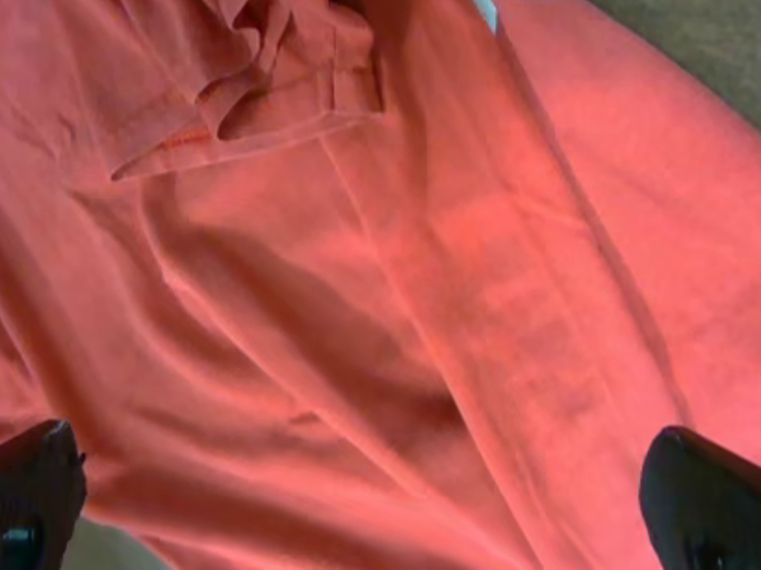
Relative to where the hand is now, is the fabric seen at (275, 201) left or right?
Left

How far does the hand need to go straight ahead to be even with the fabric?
~142 mm

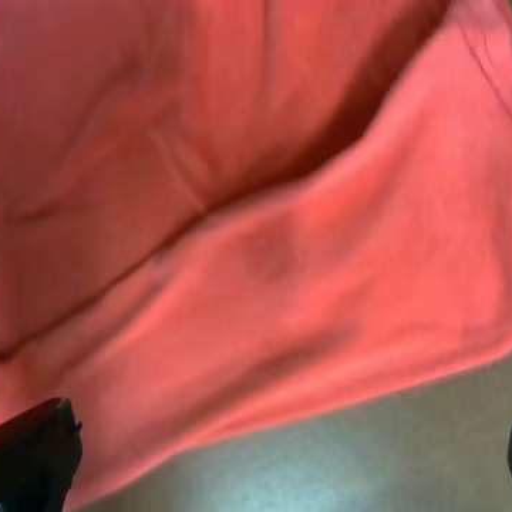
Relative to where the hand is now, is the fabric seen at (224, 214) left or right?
Left

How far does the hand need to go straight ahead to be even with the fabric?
~187 mm

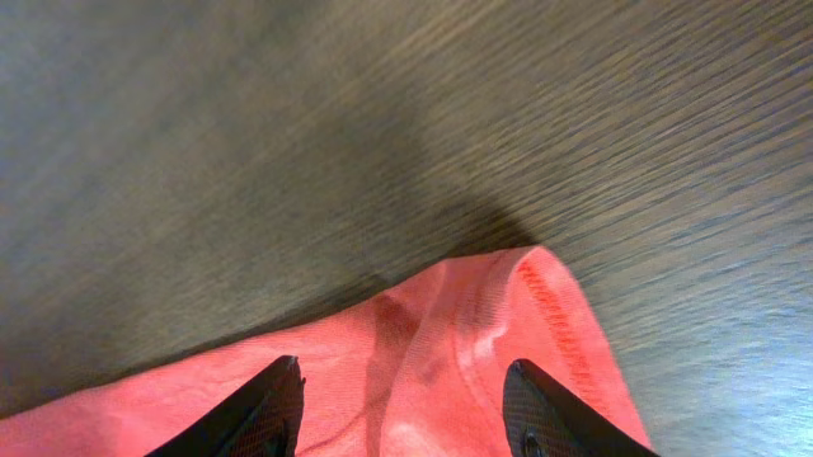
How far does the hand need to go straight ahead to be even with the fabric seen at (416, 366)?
~23 mm

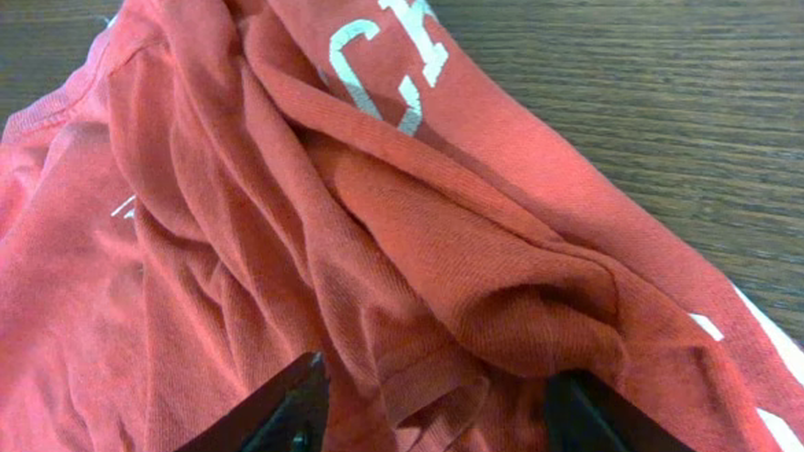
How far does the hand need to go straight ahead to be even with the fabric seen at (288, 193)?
~38 mm

